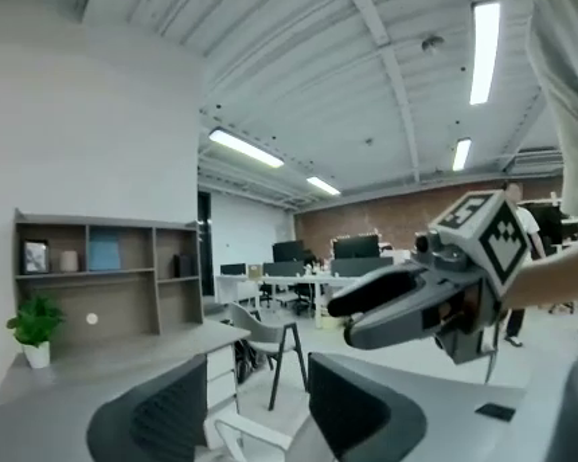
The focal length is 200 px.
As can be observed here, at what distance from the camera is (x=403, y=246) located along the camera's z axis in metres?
4.713

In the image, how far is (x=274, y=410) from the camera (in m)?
1.099

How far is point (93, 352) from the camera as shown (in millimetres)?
511

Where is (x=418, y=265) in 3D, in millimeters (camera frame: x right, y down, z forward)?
(144, 35, 208)

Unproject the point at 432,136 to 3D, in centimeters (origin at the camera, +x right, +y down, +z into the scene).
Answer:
(232.9, -155.7, 291.2)

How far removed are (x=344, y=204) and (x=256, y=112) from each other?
379.4 cm

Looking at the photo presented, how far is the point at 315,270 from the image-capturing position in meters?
3.040

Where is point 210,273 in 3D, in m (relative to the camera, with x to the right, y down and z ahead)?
(-1.732, 0.927, 4.172)

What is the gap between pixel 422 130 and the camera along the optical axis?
2801 mm

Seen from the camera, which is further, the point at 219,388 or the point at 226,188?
the point at 226,188

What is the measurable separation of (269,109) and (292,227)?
4.032 metres

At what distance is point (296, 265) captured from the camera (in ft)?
10.143

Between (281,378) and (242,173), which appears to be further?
(242,173)

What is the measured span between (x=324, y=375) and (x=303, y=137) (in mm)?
3413

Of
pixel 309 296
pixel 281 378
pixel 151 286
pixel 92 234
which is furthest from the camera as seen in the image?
pixel 309 296

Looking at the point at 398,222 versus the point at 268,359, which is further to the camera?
the point at 398,222

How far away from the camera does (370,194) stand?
17.186ft

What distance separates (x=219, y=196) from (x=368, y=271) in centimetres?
355.1

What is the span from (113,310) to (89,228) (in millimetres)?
428

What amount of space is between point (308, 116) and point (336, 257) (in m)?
1.956

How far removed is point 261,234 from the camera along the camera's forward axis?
530.5 centimetres

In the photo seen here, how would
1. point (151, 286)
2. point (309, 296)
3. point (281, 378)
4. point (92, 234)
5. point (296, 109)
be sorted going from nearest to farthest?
point (92, 234) → point (151, 286) → point (281, 378) → point (296, 109) → point (309, 296)

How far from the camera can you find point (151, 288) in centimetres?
87.7
